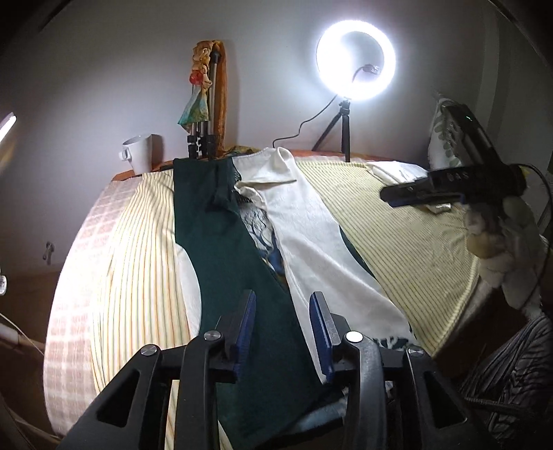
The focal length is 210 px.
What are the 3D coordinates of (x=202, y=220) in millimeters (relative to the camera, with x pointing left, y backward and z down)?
(118, -318, -29)

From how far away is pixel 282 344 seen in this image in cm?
19.1

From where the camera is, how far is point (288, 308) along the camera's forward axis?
22.3 centimetres

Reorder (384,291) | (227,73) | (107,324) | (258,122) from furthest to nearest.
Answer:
(258,122) > (227,73) > (384,291) > (107,324)

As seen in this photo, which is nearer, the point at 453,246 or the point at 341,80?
the point at 453,246

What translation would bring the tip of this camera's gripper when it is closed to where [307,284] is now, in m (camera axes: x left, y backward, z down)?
(-0.036, -0.120, 0.019)

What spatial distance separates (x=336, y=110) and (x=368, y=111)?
0.502ft

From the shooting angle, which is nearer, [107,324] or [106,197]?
[107,324]

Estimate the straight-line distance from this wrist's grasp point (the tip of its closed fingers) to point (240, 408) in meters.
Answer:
0.115

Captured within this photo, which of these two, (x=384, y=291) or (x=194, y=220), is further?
(x=194, y=220)

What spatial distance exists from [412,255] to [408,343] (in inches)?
7.07

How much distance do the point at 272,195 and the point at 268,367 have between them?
0.993 ft

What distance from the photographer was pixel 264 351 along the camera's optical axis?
18.4cm

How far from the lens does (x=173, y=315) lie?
0.662 ft

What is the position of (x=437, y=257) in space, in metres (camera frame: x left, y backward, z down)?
(-0.298, -0.315, 0.034)

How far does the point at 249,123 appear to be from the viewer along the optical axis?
0.553 m

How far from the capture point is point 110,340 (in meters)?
0.163

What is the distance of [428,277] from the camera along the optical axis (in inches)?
10.93

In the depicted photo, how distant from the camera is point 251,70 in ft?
1.443

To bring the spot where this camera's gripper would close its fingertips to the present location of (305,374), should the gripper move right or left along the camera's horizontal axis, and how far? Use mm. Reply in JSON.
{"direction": "right", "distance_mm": 25}

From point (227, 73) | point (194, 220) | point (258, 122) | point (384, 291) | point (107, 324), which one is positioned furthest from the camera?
point (258, 122)

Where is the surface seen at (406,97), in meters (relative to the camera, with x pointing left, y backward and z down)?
(-0.525, -0.605, -0.580)

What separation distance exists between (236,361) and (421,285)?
0.306m

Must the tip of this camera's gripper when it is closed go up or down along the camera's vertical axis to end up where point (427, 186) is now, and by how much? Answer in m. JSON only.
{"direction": "up", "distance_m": 0.086}

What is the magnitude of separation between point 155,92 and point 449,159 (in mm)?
1142

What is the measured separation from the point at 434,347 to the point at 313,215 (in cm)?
28.1

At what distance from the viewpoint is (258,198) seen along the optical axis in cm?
37.2
